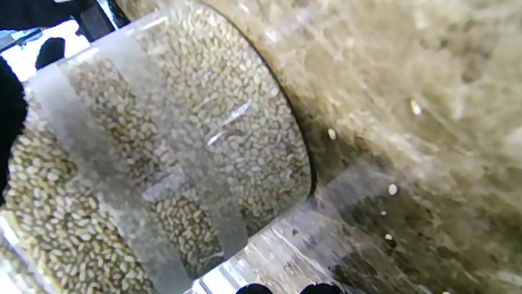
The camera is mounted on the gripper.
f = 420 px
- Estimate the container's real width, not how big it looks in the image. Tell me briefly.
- Close to 0.081 m.
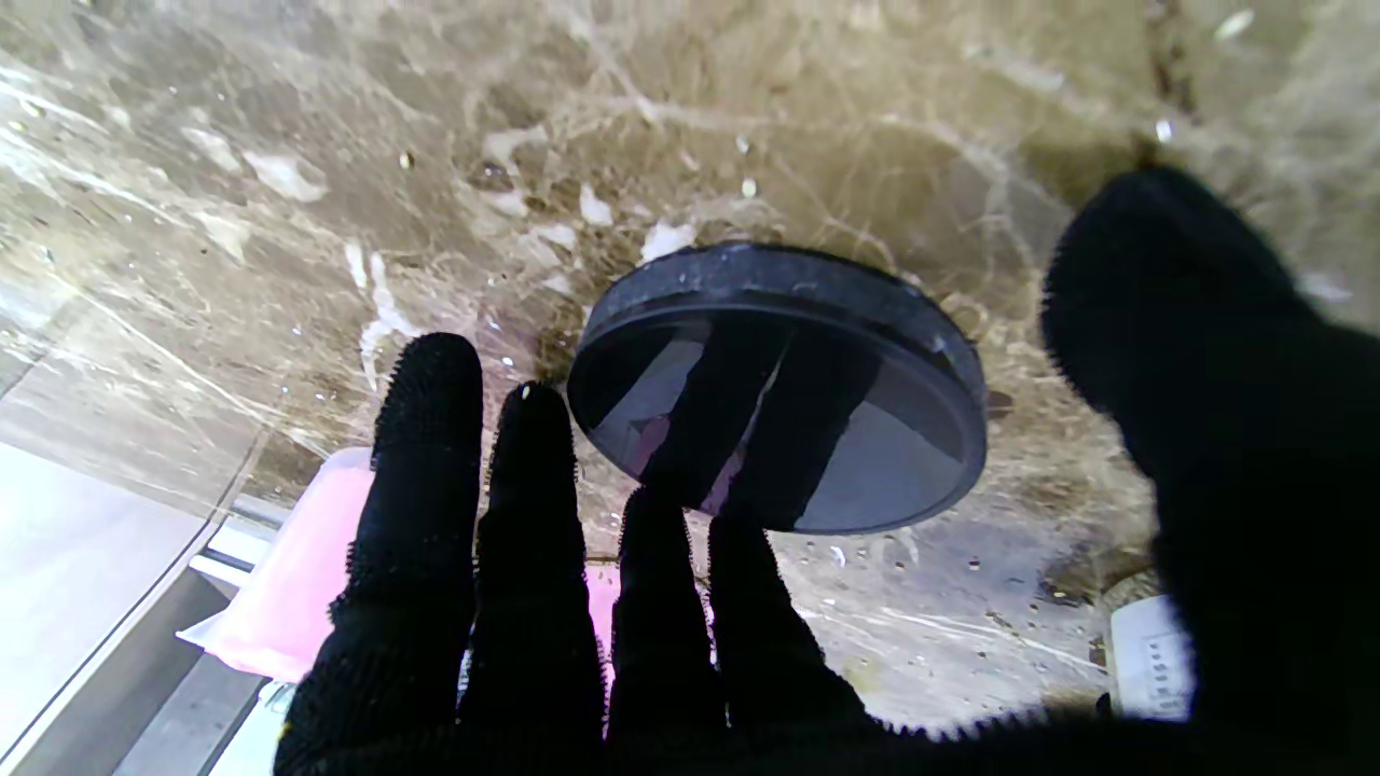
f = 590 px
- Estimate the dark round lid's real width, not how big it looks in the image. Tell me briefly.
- Close to 0.076 m.
